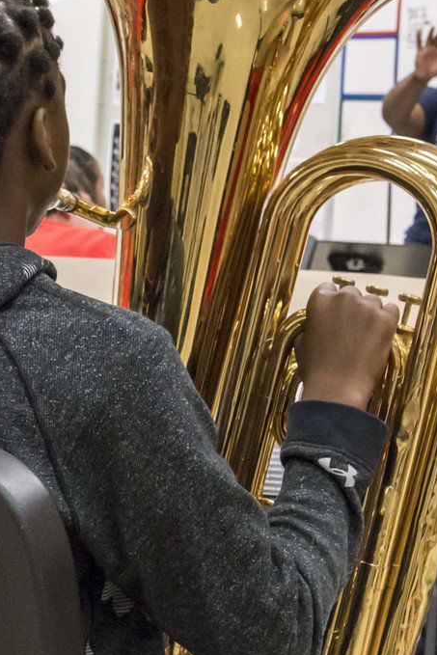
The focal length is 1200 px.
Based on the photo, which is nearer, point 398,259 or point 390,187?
point 398,259

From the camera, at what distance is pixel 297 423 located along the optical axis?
87 cm

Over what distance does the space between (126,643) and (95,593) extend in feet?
0.15

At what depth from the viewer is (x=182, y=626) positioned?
2.39ft

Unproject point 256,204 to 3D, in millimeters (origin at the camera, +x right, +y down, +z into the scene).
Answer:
(35, -113, 1118)

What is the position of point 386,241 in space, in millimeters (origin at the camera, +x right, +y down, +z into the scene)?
(672, -343, 4824)

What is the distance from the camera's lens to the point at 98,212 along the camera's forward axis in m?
1.07

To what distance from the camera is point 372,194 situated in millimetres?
4807

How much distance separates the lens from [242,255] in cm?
111

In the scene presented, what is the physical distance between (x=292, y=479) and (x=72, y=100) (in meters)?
4.59

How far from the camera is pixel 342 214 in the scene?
4.87 metres

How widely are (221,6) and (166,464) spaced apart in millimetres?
553

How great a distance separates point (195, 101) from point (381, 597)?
0.48 metres

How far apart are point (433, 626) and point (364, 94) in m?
3.03

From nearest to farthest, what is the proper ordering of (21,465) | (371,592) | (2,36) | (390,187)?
(21,465) < (2,36) < (371,592) < (390,187)

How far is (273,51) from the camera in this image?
1.12 m

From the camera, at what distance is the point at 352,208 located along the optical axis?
4.85 m

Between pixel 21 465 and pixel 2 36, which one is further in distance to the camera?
pixel 2 36

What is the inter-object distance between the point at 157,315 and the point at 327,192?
0.65ft

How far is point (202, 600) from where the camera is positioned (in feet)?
2.35

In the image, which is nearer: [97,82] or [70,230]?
[70,230]

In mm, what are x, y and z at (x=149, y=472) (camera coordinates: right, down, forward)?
(-41, 84, 697)

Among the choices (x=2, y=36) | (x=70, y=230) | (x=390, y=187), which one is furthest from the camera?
(x=390, y=187)
